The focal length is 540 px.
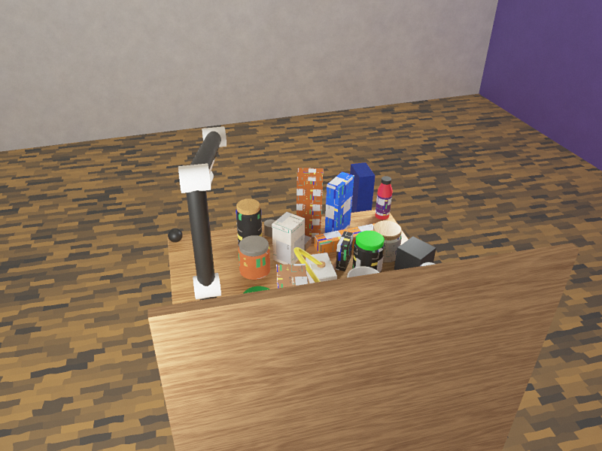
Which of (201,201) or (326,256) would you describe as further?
(326,256)

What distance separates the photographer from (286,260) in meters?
1.511

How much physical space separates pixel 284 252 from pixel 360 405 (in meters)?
0.558

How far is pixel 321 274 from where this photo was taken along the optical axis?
139.9 cm

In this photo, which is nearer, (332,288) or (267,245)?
(332,288)

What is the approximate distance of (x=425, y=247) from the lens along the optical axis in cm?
145.0

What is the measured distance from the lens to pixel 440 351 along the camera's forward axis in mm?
1002

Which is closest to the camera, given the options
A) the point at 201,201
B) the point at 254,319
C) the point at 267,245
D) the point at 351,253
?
the point at 254,319

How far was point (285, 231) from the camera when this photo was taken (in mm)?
1455

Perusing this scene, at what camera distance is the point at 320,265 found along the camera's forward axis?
1421 millimetres

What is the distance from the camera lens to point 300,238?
4.956 feet

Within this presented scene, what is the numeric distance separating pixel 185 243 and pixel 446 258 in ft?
5.536

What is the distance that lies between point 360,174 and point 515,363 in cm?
195.9

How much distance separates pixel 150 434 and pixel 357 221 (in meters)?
1.103

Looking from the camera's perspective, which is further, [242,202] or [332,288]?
[242,202]

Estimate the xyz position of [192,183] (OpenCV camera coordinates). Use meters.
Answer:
(-0.211, -0.081, 1.050)

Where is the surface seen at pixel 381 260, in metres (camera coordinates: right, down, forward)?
(0.213, 0.093, 1.436)

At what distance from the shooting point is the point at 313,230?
1.618 metres

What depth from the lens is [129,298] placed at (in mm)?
2585

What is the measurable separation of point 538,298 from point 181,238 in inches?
39.41

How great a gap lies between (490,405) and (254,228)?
0.753 meters

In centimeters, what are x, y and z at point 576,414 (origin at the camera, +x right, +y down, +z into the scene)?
(105.9, 72.7, 208.0)

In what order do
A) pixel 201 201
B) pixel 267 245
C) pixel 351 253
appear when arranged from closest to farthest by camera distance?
pixel 201 201 → pixel 267 245 → pixel 351 253
